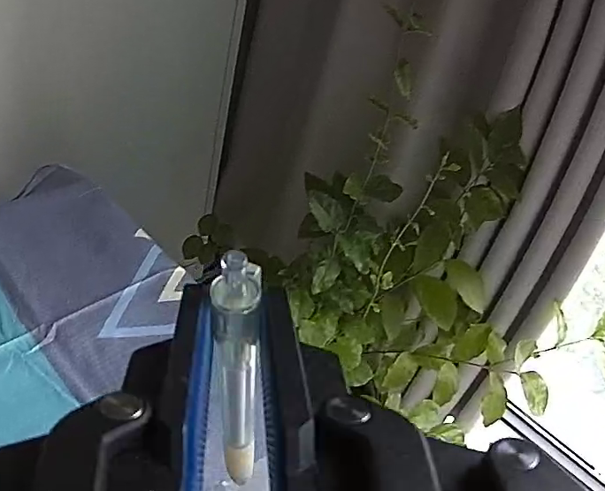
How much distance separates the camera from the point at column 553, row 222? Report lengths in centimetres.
Close to 67 cm.
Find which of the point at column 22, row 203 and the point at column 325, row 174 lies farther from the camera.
I think the point at column 325, row 174.
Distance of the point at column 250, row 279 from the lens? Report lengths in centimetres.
I'd say 13 cm.
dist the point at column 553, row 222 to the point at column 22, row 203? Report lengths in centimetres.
Estimated: 65 cm.
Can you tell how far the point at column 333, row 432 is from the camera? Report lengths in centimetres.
I'd estimate 8 cm.
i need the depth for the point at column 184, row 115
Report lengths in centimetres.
Roughly 89 cm from the viewpoint.
